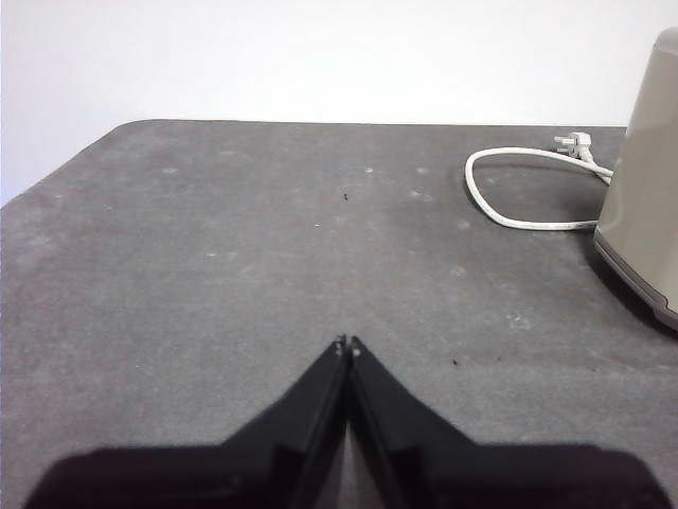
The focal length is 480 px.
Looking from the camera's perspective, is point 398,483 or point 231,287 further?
point 231,287

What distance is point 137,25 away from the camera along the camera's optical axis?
0.69 m

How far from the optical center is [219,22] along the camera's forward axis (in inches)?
26.99

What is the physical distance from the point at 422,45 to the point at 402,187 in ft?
0.92

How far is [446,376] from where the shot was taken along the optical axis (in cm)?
29.5

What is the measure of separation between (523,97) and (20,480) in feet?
2.46

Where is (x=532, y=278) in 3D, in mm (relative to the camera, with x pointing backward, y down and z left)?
(-389, 19, -150)

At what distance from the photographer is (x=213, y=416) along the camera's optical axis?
267 millimetres

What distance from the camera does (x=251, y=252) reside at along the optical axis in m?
0.41

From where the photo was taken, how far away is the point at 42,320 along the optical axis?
1.094 feet

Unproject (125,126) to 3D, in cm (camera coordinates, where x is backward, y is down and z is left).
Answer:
(-71.7, -19.1, 32.8)

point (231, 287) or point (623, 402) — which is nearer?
point (623, 402)

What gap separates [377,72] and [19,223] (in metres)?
0.51

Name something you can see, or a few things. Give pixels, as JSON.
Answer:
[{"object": "white power cord", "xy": [486, 206]}]

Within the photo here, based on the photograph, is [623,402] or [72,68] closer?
[623,402]

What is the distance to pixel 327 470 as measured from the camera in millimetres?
96

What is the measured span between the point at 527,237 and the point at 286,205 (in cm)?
23.8

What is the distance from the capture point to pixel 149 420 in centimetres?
26.4
